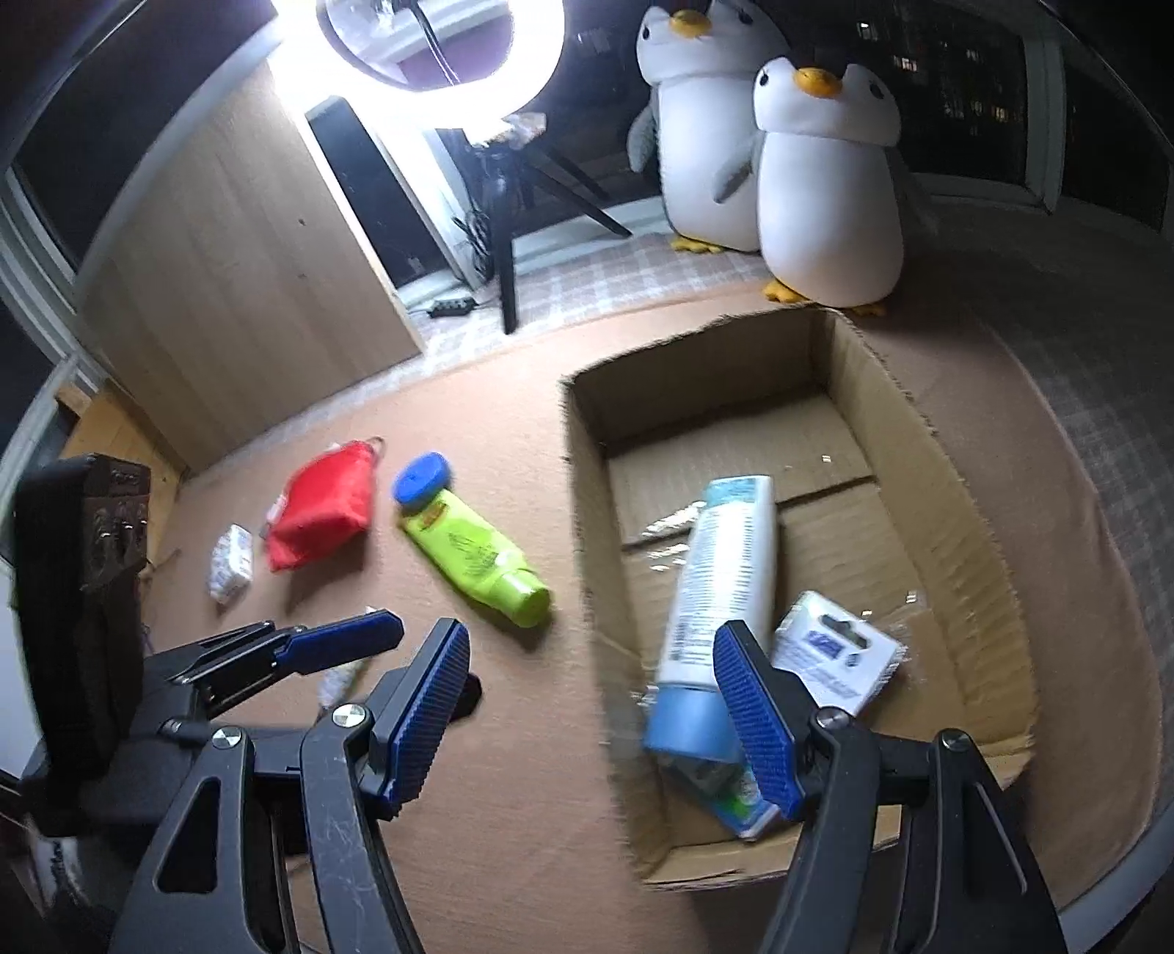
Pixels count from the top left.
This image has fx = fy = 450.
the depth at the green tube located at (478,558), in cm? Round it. 28 centimetres, roughly.
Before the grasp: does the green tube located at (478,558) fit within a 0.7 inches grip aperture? No.
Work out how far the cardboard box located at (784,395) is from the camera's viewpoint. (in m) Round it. About 0.27 metres.
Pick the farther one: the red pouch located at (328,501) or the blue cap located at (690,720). It would be the red pouch.
